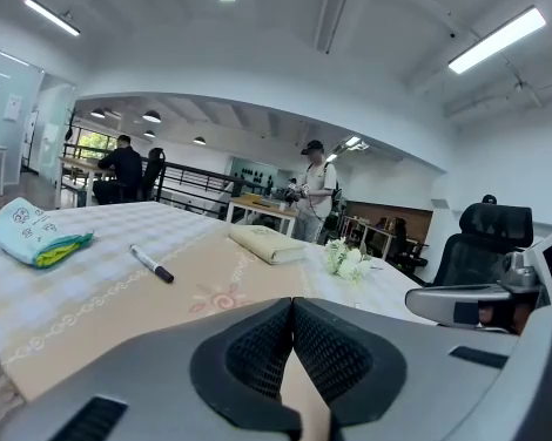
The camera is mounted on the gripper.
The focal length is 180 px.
Prompt: I want to know how far the point at column 196, row 131 is from the camera. In m, please.
Response: 4.78 m

Prompt: So how far away from us is the point at column 187, row 241 in this picture in m?
Response: 0.48 m

Prompt: What's the difference between how far the point at column 249, row 93 is and how far the point at column 150, row 181 is from the camera in m?
Response: 0.38 m

Prompt: depth from camera for the point at column 322, row 212
In m, please.
Response: 2.22 m

